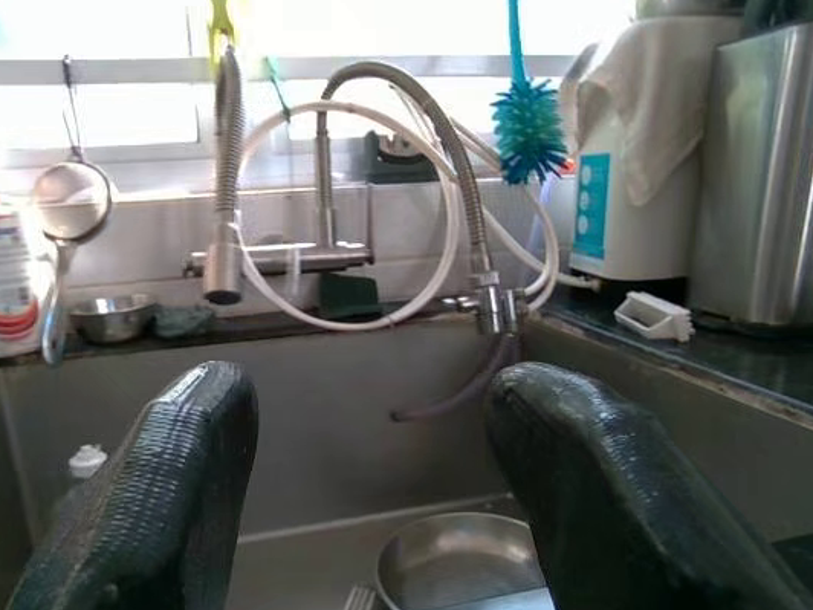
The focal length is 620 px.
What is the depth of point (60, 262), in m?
0.56
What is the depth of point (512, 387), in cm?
9.7
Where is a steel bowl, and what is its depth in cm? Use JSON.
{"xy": [119, 318], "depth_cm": 56.0}
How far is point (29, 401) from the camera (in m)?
0.55
